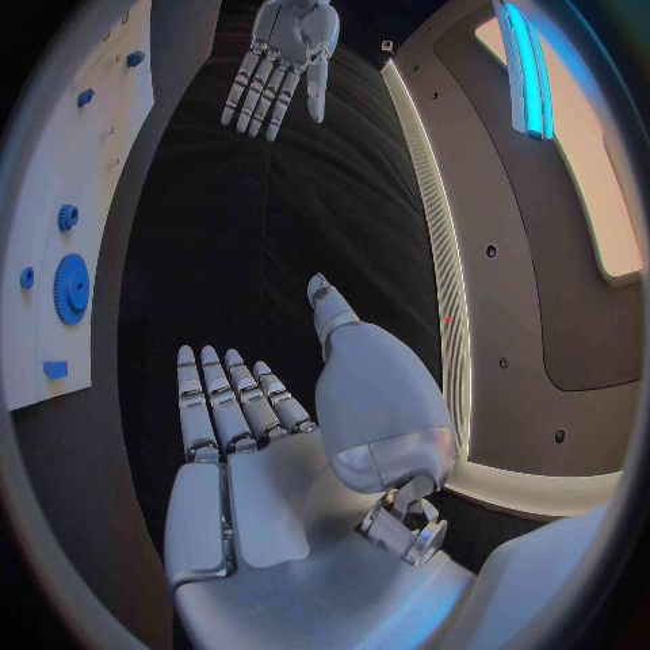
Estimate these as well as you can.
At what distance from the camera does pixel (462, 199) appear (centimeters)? 96.3 centimeters
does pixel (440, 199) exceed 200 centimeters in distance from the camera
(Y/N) N
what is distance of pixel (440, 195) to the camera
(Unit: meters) 1.107 meters
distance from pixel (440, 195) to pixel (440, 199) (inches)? 1.3 inches
